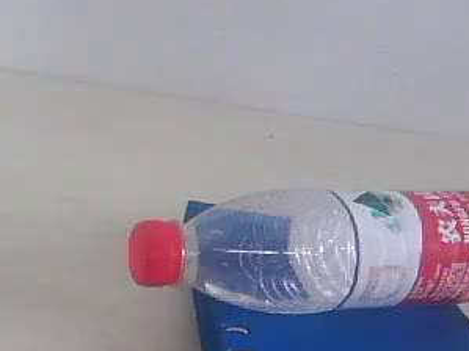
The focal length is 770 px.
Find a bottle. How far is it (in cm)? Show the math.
Position in the image: (308, 249)
Opposite edges: (338, 191), (338, 307)
Apparent span = 307 - 191 = 116 px
Real span ≈ 5.2 cm
Distance from the camera = focal length * real span / apparent span = 770 * 5.2 / 116 = 34.5 cm
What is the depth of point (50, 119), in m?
0.60
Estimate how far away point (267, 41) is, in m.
0.63
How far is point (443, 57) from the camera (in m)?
0.63
